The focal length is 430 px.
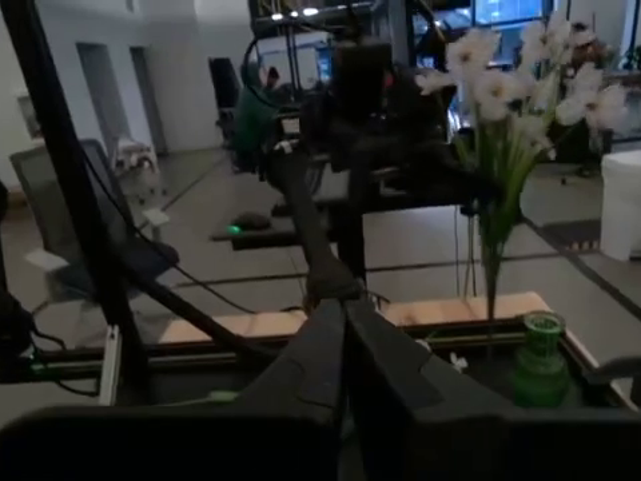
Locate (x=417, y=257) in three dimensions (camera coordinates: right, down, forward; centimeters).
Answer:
(68.0, 11.9, 309.9)

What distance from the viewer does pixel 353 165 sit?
374 mm

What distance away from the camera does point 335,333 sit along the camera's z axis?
8.3cm

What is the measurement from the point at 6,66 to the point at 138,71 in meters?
1.447

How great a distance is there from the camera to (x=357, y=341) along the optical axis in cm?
8.4

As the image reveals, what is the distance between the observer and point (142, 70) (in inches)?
213.21

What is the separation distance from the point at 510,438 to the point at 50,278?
2.111m

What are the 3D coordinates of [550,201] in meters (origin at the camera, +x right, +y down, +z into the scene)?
(1.997, -0.341, 3.839)

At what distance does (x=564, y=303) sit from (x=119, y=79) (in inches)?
208.65

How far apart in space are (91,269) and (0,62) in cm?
507.8

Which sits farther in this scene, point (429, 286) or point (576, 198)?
point (576, 198)

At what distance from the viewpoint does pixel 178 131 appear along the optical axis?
5.684m

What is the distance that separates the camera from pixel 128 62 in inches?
209.41

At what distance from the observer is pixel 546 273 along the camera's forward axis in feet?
8.845

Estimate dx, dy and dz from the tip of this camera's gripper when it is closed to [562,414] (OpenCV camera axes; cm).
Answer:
(1.3, -0.5, -7.4)

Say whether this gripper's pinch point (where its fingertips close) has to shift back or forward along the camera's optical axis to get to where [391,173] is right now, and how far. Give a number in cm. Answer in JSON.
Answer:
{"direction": "forward", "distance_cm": 29.4}

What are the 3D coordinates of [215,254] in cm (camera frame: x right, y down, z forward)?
(-85.8, 11.5, 351.6)

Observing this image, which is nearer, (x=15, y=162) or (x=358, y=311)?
(x=358, y=311)

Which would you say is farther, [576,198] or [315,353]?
[576,198]

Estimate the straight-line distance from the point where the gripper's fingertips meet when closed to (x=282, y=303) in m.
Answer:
2.601

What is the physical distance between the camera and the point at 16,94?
4464 mm

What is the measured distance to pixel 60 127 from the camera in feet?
1.971

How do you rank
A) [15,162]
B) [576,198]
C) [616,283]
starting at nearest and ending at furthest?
[15,162] → [616,283] → [576,198]

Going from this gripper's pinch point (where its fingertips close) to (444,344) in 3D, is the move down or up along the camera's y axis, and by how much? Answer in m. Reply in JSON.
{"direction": "down", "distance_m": 0.156}

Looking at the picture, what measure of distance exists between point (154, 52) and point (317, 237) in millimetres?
5597

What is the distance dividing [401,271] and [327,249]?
89.26 inches

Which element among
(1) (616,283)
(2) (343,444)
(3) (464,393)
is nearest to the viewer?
(3) (464,393)
